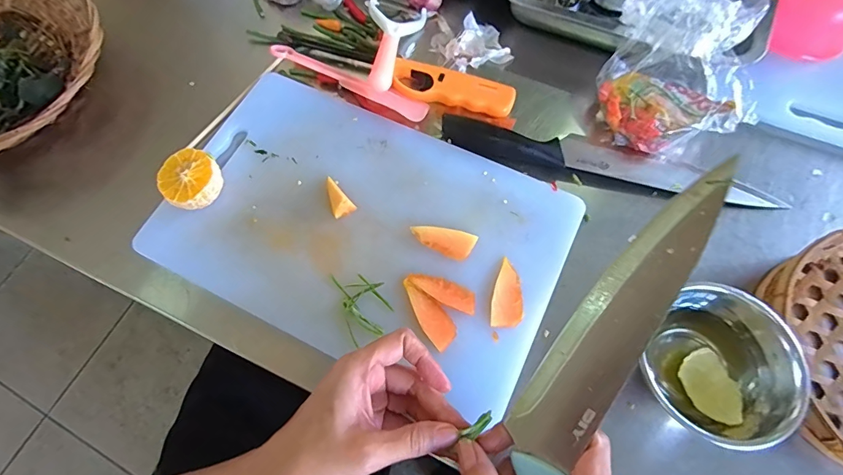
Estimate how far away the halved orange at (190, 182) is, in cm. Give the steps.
Opposite edges: (156, 179), (223, 179)
True size across the line of sight ≈ 6.2 cm
Apparent size = 223 - 156 = 67 px
Focal length ≈ 420 px
Depth = focal length × true size / apparent size = 420 × 6.2 / 67 = 38.9 cm
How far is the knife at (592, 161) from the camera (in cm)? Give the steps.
Opposite edges: (442, 137), (781, 201)
True size across the line of sight ≈ 32.8 cm
Apparent size = √((781 - 442)² + (201 - 137)²) = 345 px
Depth = focal length × true size / apparent size = 420 × 32.8 / 345 = 39.9 cm
